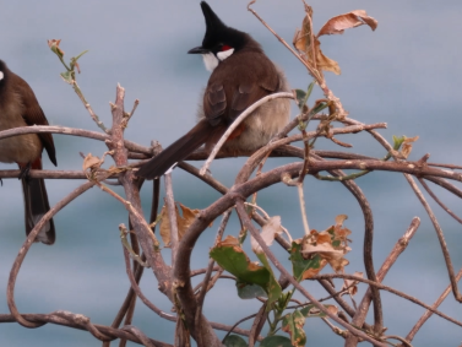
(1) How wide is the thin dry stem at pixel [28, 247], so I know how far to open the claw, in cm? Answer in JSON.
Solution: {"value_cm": 0.7}
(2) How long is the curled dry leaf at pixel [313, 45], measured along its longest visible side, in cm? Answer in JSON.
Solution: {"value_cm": 5.7}
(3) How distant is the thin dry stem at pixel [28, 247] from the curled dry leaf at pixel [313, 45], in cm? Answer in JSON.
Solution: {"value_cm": 28.0}
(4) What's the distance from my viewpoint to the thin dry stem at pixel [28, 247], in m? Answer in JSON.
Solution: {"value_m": 1.149}
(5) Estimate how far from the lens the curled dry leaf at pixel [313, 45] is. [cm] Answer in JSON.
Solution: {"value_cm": 107.2}
